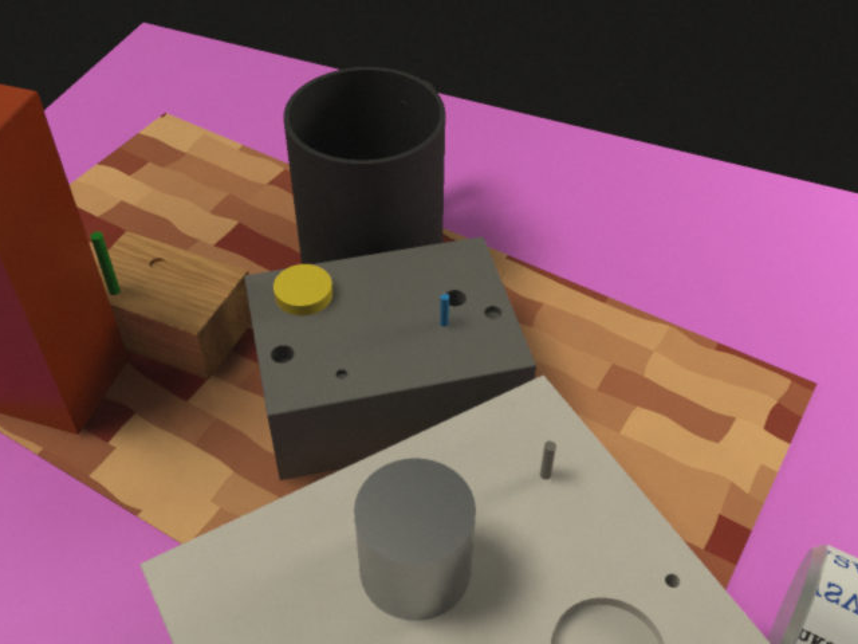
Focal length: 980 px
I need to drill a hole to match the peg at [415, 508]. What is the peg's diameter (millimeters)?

47

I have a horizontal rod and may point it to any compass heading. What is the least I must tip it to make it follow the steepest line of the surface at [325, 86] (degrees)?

89

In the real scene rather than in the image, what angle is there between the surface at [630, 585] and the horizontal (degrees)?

0

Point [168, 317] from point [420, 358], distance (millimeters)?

149

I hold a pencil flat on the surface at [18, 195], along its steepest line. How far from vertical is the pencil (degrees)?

0

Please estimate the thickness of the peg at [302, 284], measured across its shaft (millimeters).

31

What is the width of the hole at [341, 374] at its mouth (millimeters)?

6

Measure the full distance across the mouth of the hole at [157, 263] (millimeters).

10

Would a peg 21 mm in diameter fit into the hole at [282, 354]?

No.

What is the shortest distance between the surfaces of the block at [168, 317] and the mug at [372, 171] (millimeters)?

40

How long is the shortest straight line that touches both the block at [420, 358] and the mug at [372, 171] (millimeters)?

9

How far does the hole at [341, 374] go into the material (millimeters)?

4

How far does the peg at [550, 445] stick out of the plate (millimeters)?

23

